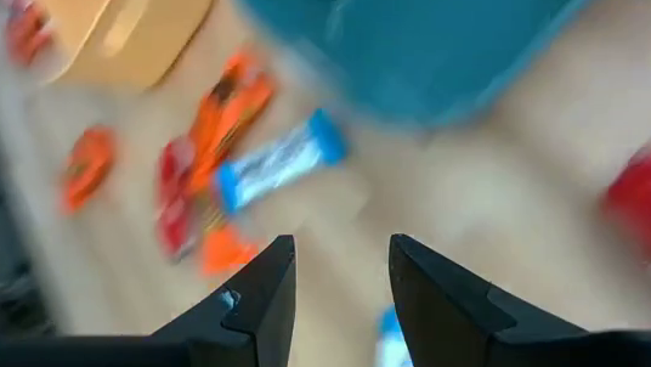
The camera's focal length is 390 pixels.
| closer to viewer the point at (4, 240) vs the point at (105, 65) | the point at (105, 65) |
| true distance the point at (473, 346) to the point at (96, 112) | 41.5 cm |
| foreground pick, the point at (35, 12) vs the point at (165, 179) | the point at (165, 179) |
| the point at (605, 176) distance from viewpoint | 17.9 cm |
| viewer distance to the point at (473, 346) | 6.5 cm |
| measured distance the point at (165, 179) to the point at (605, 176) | 27.5 cm |
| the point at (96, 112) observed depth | 38.1 cm |
